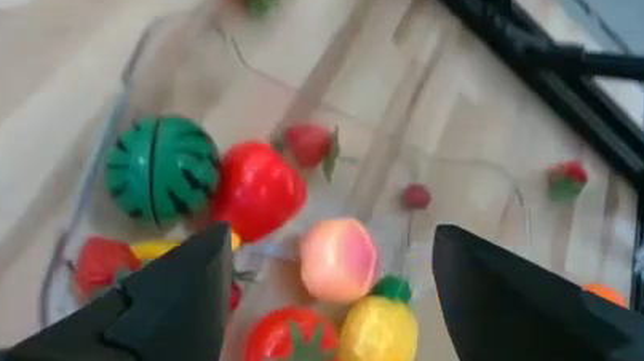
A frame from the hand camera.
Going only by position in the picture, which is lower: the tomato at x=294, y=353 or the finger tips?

the tomato at x=294, y=353

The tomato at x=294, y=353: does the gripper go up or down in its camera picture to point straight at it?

down

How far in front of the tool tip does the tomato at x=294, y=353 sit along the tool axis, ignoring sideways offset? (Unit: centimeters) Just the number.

12.5

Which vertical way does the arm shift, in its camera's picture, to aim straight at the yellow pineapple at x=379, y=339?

down

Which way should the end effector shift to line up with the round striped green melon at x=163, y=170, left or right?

left

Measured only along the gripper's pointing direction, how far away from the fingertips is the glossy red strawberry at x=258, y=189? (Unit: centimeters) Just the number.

17.3

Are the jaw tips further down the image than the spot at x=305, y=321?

no

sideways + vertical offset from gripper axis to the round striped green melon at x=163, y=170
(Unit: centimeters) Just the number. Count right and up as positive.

-7.3, -4.2

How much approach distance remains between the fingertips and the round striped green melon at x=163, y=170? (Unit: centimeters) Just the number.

14.8

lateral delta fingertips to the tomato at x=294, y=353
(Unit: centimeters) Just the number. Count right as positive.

-0.7

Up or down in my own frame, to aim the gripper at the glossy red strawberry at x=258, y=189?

down

